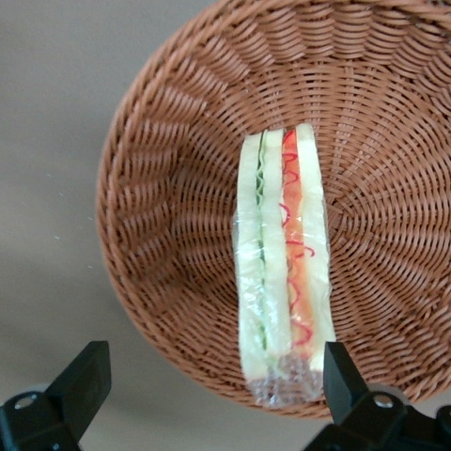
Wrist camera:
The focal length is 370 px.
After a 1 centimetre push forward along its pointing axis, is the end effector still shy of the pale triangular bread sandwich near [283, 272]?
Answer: yes
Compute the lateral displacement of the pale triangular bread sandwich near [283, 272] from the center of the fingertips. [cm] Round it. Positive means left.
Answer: -3
